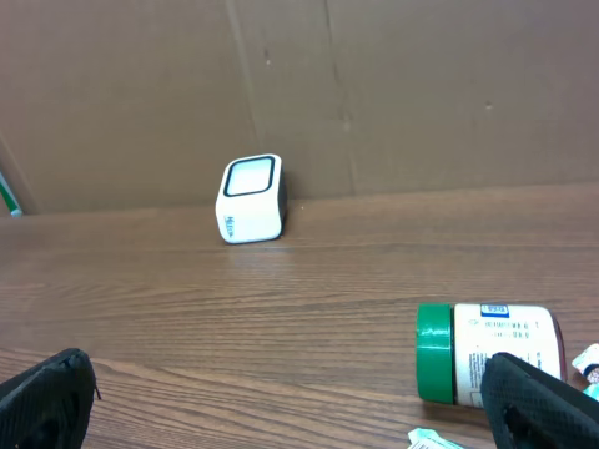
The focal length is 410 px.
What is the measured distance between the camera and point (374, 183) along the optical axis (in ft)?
2.122

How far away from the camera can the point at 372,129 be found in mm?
608

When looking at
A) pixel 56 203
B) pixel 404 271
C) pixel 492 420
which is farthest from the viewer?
pixel 56 203

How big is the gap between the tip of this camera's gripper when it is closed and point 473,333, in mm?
201

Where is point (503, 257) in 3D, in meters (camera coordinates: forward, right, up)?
(0.424, 0.212, -0.034)

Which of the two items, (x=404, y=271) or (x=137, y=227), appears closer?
(x=404, y=271)

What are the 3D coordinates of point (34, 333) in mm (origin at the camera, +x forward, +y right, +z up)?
(467, -312, -128)

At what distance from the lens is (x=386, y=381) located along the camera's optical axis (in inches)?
12.26

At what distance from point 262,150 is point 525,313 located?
0.505 meters

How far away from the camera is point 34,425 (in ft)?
0.243

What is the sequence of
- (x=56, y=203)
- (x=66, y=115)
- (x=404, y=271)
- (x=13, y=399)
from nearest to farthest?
(x=13, y=399)
(x=404, y=271)
(x=66, y=115)
(x=56, y=203)

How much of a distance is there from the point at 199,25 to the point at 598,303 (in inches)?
24.19

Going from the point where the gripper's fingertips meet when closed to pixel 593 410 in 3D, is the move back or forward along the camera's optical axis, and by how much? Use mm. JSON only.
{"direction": "back", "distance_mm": 29}

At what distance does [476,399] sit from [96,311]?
0.425 metres

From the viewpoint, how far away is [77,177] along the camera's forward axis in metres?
0.867

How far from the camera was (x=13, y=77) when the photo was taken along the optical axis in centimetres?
79.7

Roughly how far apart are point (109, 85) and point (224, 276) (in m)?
0.461

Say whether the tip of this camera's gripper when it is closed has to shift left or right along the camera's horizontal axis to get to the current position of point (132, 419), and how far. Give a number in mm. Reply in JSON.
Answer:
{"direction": "left", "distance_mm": 133}

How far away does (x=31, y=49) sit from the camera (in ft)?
2.446

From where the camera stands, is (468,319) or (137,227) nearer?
(468,319)

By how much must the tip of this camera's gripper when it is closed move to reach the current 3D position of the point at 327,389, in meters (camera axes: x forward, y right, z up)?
(0.220, 0.024, -0.094)

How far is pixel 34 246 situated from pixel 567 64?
881mm

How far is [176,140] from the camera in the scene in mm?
730

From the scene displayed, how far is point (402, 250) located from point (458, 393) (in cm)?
23.2

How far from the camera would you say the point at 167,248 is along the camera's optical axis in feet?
2.000

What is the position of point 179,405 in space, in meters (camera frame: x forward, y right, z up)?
(0.327, -0.098, -0.148)
